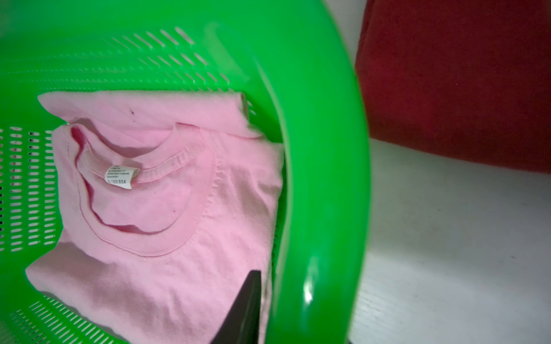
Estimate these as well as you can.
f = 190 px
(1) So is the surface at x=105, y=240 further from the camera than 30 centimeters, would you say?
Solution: no
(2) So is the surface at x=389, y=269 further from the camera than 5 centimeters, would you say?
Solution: yes
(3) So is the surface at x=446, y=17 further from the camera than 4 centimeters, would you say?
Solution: yes
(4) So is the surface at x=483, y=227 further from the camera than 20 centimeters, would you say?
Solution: no
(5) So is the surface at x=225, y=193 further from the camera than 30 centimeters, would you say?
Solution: no
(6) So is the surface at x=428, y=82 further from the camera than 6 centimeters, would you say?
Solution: yes
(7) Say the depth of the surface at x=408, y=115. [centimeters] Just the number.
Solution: 10.1
